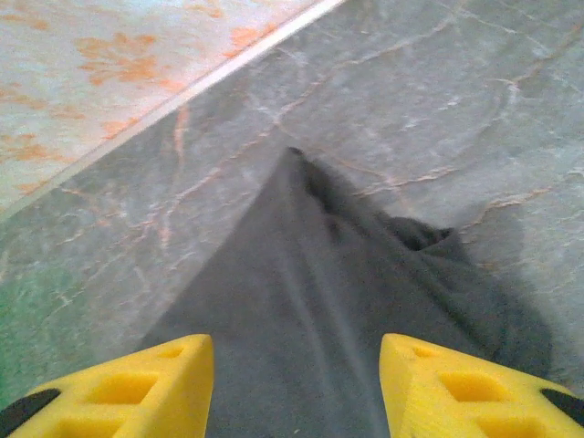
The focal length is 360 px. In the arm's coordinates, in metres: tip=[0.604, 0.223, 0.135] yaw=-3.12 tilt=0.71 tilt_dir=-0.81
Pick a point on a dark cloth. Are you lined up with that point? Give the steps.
Dark cloth: pixel (317, 274)
Spot straight below the gripper: (394, 294)
Gap right in the image ≈ -0.044 m
Gap up in the image ≈ 0.008 m
Image right, in the arm's axes = (cos(yaw), sin(yaw)) = (cos(-3.12), sin(-3.12)) = (-1.000, -0.022)
Image up, in the arm's axes = (-sin(yaw), cos(yaw)) = (0.022, -1.000)
Move = gap right × image right + gap up × image up = -0.044 × (-1.000, -0.022) + 0.008 × (0.022, -1.000) = (0.044, -0.007) m
Target = tip + move = (0.604, 0.223) + (0.044, -0.007) = (0.648, 0.216) m
Length of the move = √(0.044² + (-0.007)²) = 0.045 m
Lined up (within 0.02 m)? 0.045 ≥ 0.02, so no
